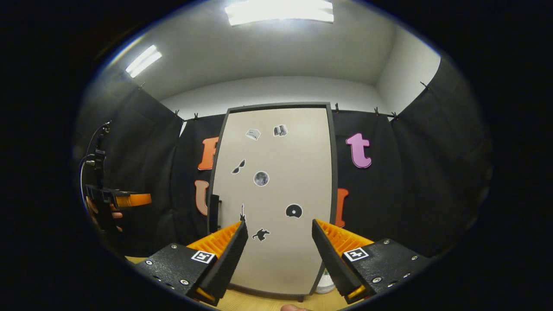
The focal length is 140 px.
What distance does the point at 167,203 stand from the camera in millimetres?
687

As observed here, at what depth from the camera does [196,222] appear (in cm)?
68.1

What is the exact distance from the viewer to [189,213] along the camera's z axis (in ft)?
2.29

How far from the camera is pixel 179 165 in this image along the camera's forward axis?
818 mm

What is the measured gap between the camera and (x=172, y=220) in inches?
25.37

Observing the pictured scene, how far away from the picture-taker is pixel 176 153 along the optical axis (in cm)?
84.6

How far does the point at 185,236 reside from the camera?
0.62 metres

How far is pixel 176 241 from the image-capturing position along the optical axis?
59.1cm

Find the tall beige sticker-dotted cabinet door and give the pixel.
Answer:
[276,198]
